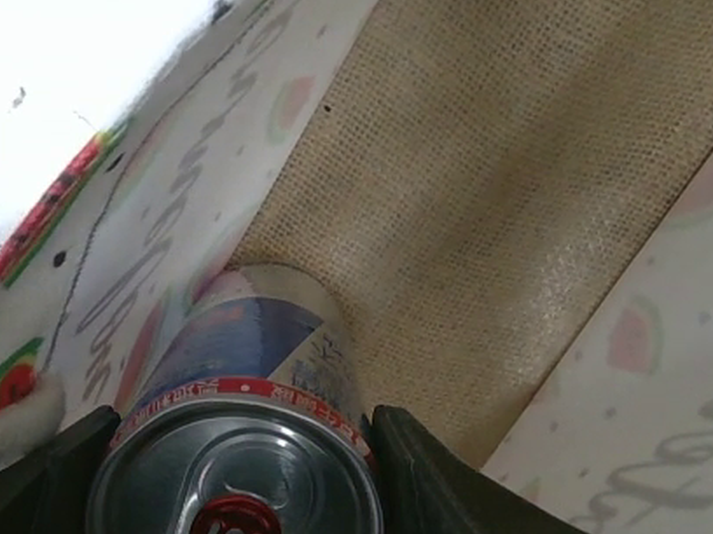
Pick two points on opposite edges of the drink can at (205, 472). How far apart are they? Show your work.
True span ≈ 4.7 cm
Opposite edges: (91, 492), (365, 445)
Span in pixels = √((365 - 91)² + (492 - 445)²) = 278 px
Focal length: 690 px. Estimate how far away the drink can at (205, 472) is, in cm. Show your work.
Depth = focal length × true span / span in pixels = 690 × 4.7 / 278 = 11.7 cm
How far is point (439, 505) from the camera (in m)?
0.091
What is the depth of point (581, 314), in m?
0.239
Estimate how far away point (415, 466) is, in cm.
10.7
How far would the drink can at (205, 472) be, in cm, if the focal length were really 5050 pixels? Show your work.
Depth = focal length × true span / span in pixels = 5050 × 4.7 / 278 = 85.4 cm
